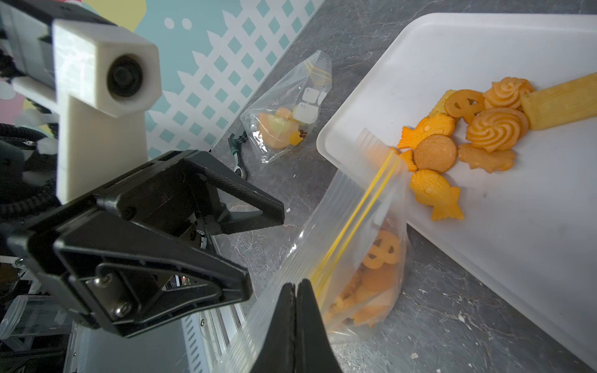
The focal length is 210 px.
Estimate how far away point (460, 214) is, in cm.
21.4
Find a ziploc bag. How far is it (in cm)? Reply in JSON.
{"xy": [278, 119], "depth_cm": 35.1}
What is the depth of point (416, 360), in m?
0.20
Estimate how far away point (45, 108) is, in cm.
11.0
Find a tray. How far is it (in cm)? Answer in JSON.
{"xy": [523, 241], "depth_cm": 18.9}
